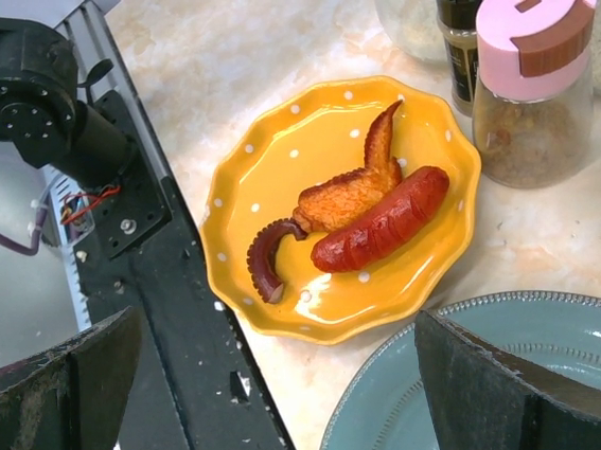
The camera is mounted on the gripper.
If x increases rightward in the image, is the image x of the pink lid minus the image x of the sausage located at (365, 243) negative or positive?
positive
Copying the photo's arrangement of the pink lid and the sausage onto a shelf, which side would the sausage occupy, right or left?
left
